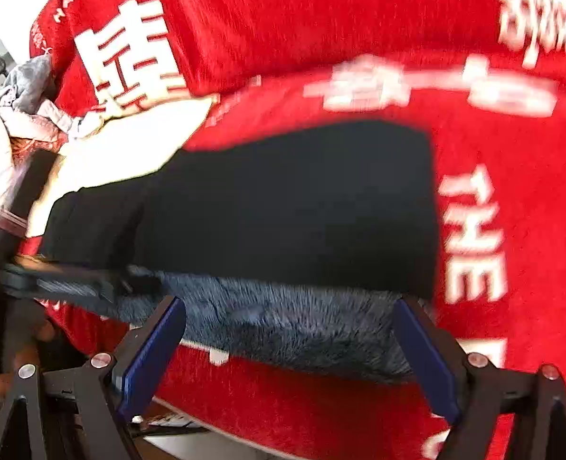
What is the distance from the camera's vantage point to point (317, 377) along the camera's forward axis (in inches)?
6.63

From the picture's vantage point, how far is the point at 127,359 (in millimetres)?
72

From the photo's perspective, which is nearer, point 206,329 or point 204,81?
point 206,329

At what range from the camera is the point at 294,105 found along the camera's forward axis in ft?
1.29

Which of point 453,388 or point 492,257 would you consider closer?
point 453,388

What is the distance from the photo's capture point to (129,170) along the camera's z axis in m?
0.43

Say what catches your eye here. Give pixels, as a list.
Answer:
- red sofa cover (556,206)
- pants (295,206)
- fuzzy band (295,320)

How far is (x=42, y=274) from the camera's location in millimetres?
133

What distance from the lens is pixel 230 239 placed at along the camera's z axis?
0.670ft

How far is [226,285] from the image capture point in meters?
0.18

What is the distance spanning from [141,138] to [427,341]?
583 mm

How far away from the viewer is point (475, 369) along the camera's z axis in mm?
63

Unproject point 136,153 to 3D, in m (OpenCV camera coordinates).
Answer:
(-0.265, -0.136, 0.470)

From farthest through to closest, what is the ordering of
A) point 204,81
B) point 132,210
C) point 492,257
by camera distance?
point 204,81 > point 132,210 > point 492,257

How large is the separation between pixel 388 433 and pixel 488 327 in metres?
0.09

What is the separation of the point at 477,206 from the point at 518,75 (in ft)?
0.98

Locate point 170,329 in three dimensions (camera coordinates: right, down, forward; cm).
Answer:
(-4.1, 3.6, 9.8)

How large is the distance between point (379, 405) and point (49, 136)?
96.1 centimetres
